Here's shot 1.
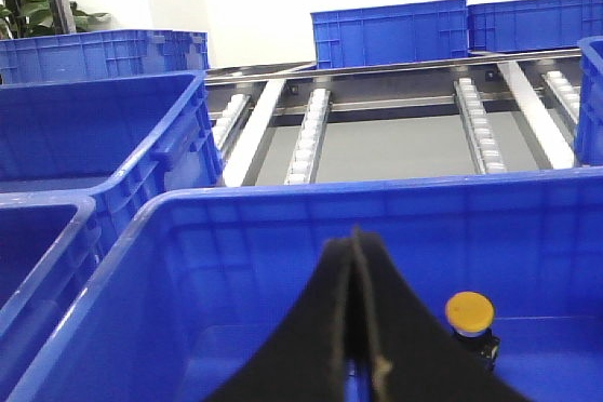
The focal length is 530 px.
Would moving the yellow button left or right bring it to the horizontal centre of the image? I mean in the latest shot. Left
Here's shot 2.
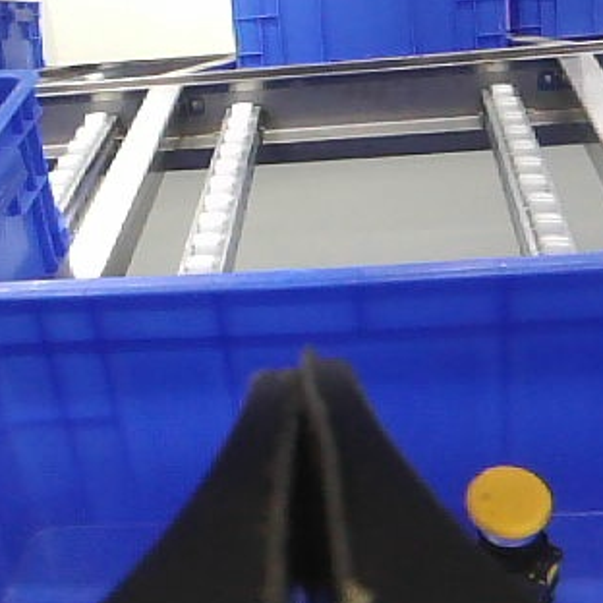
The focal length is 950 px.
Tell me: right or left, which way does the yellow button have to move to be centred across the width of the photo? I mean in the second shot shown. Left
